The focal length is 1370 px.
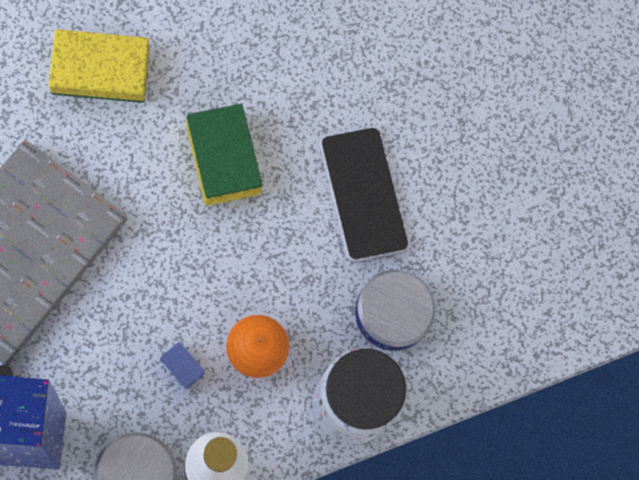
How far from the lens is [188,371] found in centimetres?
144.7

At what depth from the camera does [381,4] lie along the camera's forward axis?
160.1 cm

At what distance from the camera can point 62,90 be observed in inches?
59.65

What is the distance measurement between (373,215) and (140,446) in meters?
0.361

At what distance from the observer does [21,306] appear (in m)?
1.443

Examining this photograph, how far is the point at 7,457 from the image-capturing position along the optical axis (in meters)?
1.336

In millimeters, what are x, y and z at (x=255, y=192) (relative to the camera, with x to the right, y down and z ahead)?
(-71, -52, 1512)

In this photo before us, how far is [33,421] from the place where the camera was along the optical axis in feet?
3.998

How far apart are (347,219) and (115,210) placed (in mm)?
255

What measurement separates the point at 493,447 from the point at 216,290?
0.952 m

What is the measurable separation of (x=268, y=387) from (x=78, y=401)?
202 millimetres

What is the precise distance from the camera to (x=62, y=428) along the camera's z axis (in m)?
1.409

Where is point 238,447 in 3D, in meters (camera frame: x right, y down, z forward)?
(-0.077, 0.196, 1.299)

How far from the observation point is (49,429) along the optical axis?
128.1 cm

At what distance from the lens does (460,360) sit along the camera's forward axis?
150.2 centimetres

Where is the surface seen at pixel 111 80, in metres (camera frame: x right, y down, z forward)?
(-0.229, -0.176, 1.511)

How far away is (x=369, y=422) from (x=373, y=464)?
93.9 centimetres

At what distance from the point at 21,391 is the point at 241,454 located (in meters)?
0.216
